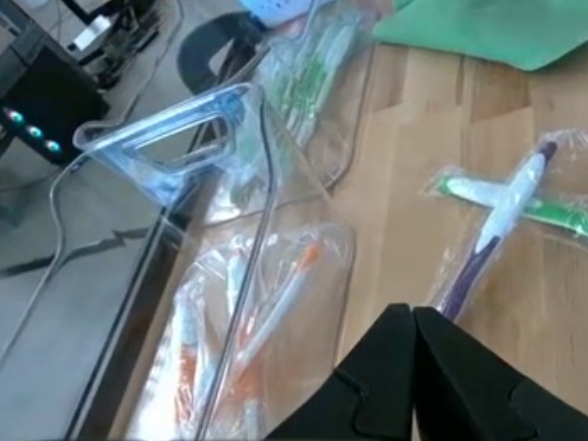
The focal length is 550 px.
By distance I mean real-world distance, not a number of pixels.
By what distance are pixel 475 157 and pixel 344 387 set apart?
0.874 ft

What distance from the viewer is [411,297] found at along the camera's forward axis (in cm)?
27.6

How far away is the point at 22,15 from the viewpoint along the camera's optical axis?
3490 mm

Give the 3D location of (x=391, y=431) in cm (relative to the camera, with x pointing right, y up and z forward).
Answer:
(1.1, -2.4, 5.9)

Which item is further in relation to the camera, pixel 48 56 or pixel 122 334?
pixel 48 56

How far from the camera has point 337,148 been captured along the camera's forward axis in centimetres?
39.3

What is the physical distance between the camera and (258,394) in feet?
0.93

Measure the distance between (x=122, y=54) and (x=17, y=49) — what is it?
2.597 ft

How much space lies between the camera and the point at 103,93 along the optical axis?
3709mm

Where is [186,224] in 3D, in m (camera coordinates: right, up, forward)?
(-0.083, -0.004, 0.443)

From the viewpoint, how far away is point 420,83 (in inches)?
15.23

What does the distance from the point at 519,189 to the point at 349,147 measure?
15.2cm

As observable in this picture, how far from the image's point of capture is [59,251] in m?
2.70

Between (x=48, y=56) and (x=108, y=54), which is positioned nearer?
(x=48, y=56)

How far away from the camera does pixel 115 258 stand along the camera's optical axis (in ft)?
7.64

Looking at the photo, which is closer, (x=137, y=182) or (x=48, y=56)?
(x=137, y=182)

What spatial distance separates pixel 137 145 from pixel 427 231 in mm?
182

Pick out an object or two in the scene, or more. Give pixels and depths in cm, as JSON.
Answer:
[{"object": "purple toothbrush", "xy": [497, 233], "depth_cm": 25.3}]
